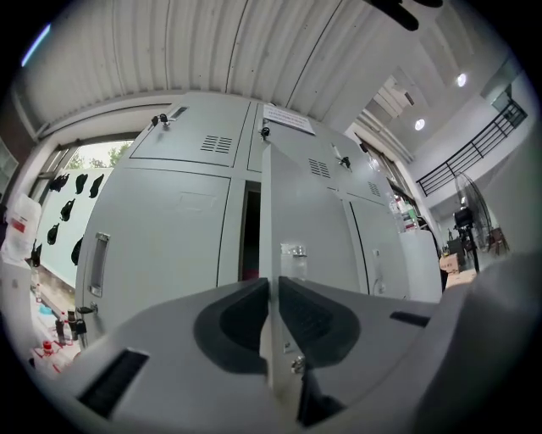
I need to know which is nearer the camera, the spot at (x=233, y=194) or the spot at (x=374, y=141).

The spot at (x=233, y=194)

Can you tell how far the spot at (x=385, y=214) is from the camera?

About 39.5 cm

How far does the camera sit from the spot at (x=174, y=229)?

About 17.1 cm

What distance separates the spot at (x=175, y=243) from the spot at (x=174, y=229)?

About 2.4 cm

